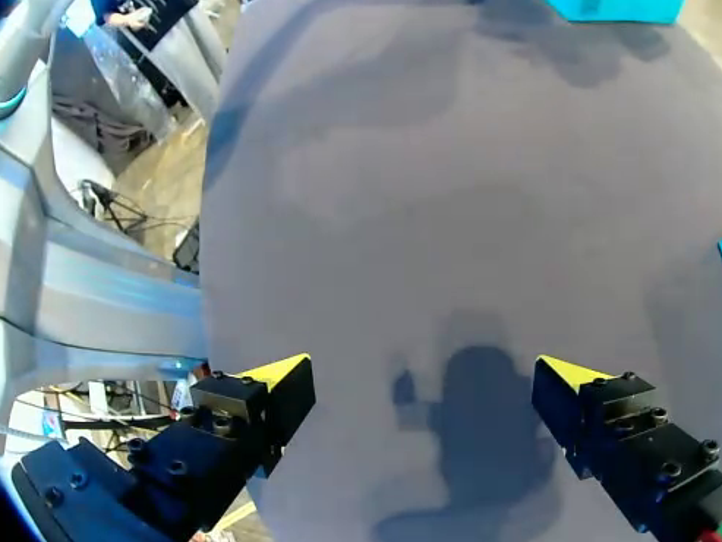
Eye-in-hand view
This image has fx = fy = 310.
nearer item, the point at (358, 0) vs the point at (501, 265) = point at (501, 265)
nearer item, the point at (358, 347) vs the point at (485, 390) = point at (485, 390)
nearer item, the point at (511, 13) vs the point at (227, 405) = point at (227, 405)
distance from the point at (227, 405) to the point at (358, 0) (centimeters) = 68.1
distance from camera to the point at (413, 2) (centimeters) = 39.4
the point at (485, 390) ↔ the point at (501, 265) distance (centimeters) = 11.8
